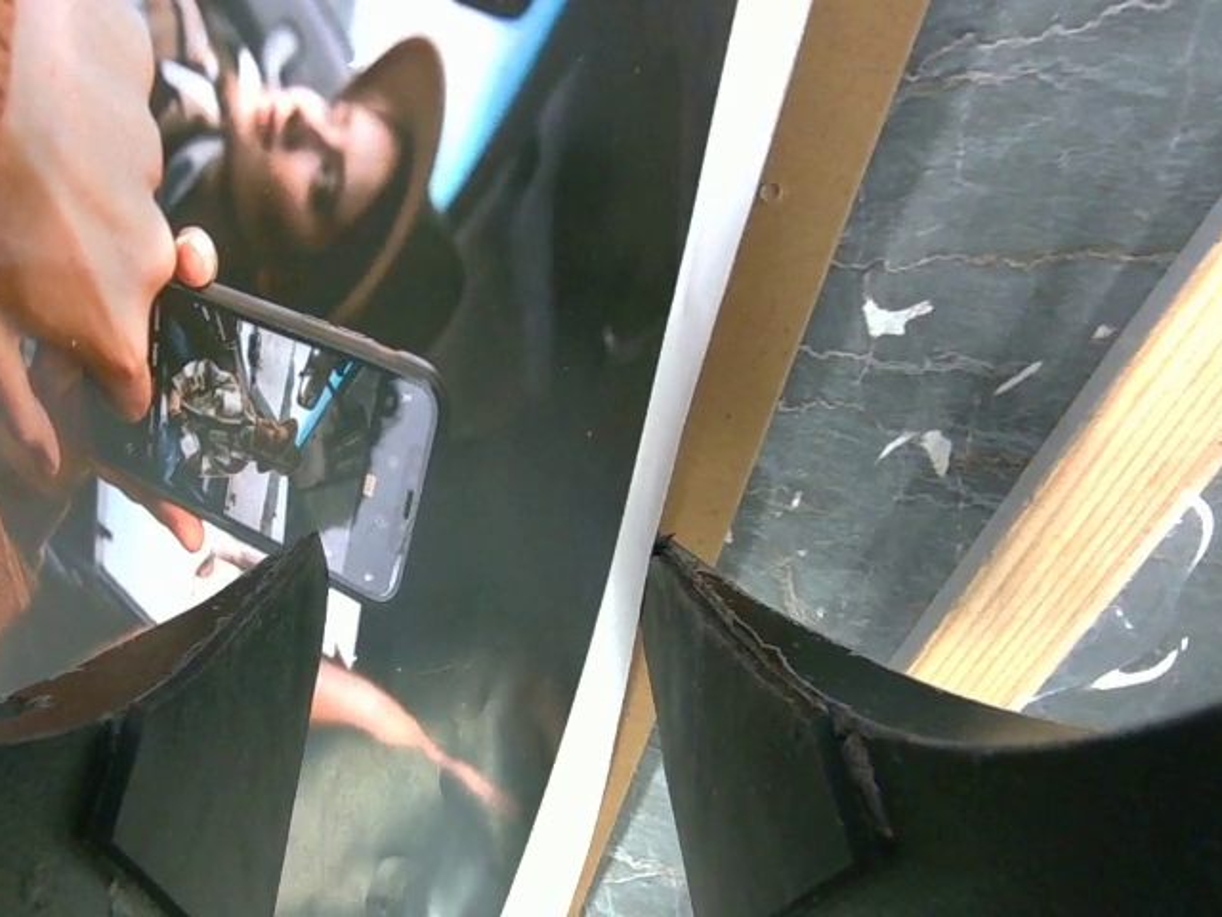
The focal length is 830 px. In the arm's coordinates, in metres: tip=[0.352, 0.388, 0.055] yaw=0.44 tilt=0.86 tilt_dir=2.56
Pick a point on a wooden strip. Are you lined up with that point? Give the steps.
Wooden strip: pixel (1186, 386)
Spot straight below the gripper: (575, 508)
Gap right in the picture ≈ 0.100 m
Gap up in the picture ≈ 0.034 m
Picture right, in the arm's axes = (cos(yaw), sin(yaw)) = (cos(0.44), sin(0.44)) = (0.905, 0.426)
Picture up, in the arm's axes = (-sin(yaw), cos(yaw)) = (-0.426, 0.905)
Move = gap right · picture right + gap up · picture up = 0.100 · (0.905, 0.426) + 0.034 · (-0.426, 0.905) = (0.076, 0.073) m
Goal = tip + move = (0.352, 0.388) + (0.076, 0.073) = (0.428, 0.461) m
Distance to move = √(0.076² + 0.073²) = 0.105 m
Lined up (within 0.02 m)? 0.105 ≥ 0.02, so no
